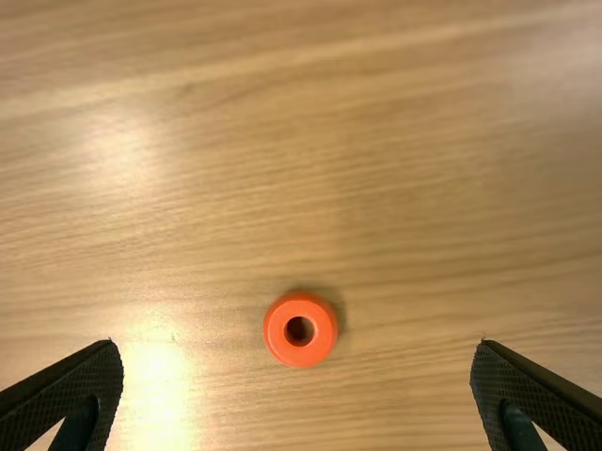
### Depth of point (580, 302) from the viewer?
21.8 cm

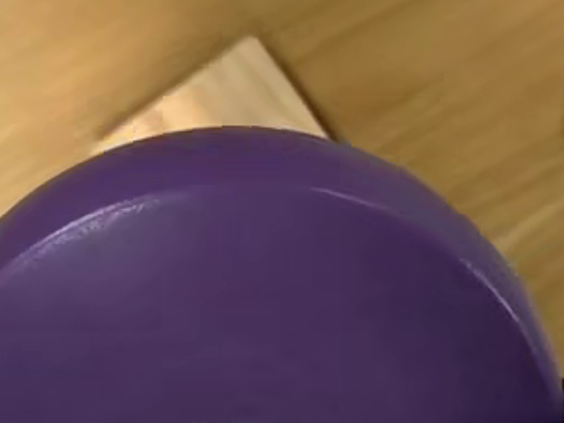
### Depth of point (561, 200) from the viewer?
34.4 cm

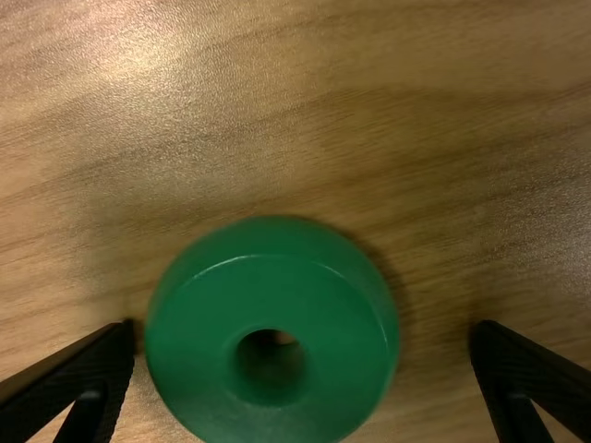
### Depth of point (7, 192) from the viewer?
8.4 cm

